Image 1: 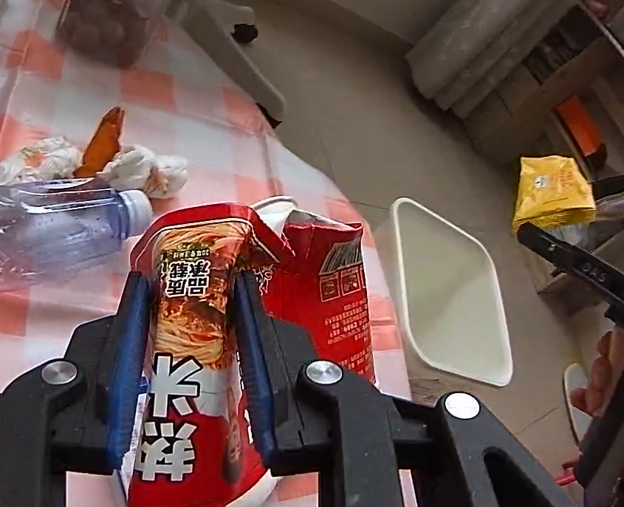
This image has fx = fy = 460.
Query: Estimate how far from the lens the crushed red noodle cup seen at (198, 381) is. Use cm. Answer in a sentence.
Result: The range from the camera to the crushed red noodle cup seen at (198, 381) is 10 centimeters.
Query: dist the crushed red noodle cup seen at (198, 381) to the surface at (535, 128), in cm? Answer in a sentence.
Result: The distance separating the crushed red noodle cup seen at (198, 381) and the surface at (535, 128) is roughly 190 centimeters.
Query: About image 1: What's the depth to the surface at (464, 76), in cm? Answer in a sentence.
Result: The surface at (464, 76) lies at roughly 143 centimeters from the camera.
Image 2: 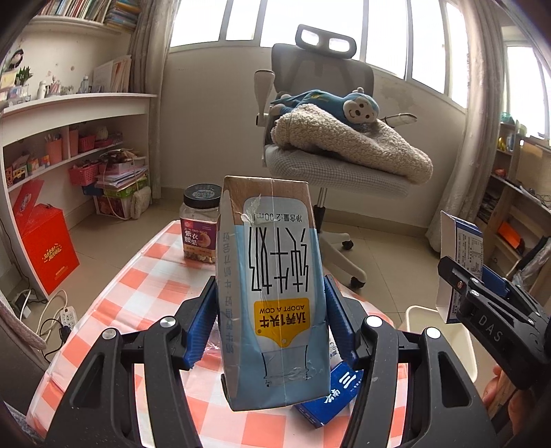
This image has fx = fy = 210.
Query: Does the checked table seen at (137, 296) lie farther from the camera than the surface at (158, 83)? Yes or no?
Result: no
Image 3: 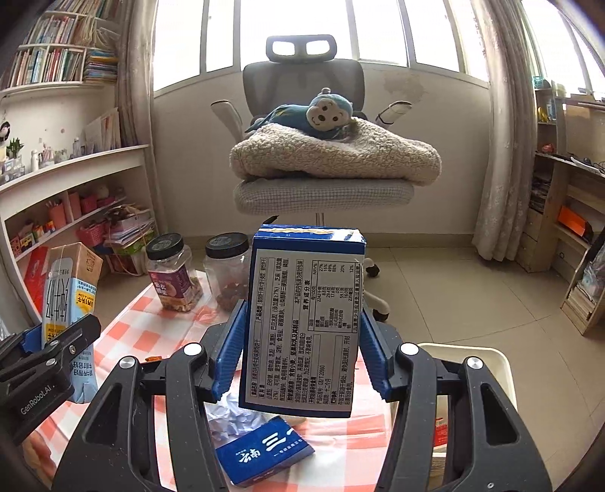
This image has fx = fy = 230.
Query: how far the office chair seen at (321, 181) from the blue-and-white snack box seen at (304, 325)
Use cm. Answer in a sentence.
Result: The Euclidean distance from the office chair seen at (321, 181) to the blue-and-white snack box seen at (304, 325) measures 45 centimeters.
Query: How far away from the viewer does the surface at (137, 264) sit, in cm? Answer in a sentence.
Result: The surface at (137, 264) lies at roughly 113 centimeters from the camera.
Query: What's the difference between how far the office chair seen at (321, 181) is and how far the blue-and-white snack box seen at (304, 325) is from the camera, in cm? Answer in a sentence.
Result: Subtracting the depth of the blue-and-white snack box seen at (304, 325) from that of the office chair seen at (321, 181) gives 41 centimeters.
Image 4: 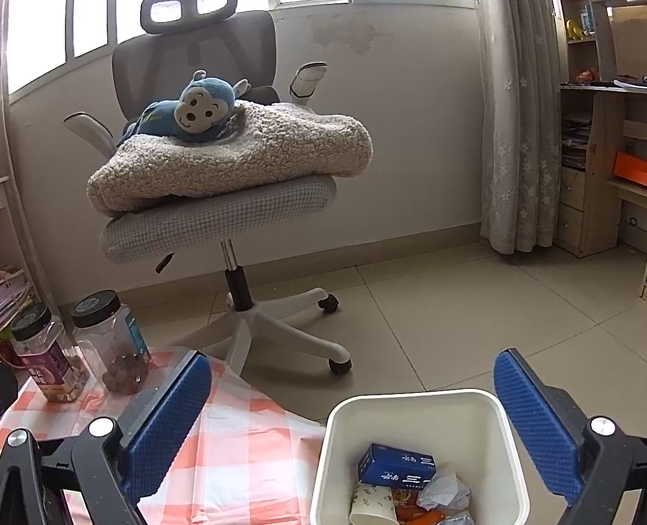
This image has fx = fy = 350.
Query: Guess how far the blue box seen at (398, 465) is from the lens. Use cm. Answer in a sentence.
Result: The range from the camera to the blue box seen at (398, 465) is 43 centimeters.
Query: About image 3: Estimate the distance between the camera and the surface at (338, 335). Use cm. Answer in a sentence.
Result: The estimated depth of the surface at (338, 335) from the camera is 10 centimeters.
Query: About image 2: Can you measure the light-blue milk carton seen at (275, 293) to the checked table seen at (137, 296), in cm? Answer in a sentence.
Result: The distance separating the light-blue milk carton seen at (275, 293) and the checked table seen at (137, 296) is roughly 40 centimeters.
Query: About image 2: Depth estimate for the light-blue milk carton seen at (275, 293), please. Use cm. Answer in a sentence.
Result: Measured from the camera, the light-blue milk carton seen at (275, 293) is 9 centimeters away.
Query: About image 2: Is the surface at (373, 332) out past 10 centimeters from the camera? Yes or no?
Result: no
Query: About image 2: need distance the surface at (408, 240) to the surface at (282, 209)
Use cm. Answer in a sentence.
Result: From the surface at (408, 240) to the surface at (282, 209) it is 156 centimeters.
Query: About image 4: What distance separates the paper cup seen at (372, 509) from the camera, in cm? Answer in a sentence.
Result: In camera coordinates, the paper cup seen at (372, 509) has a depth of 41 centimeters.
